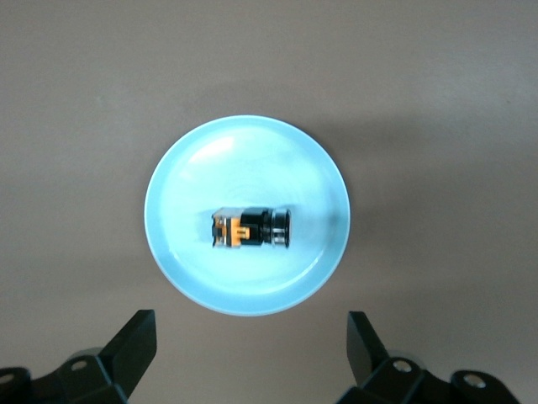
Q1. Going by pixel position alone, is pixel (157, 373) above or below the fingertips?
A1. Below.

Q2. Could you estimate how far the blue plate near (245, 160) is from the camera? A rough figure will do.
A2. Around 0.29 m.

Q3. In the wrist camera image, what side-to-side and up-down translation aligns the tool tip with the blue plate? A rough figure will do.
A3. Left 0.01 m, then up 0.09 m.

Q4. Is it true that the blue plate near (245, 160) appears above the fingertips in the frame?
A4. Yes.

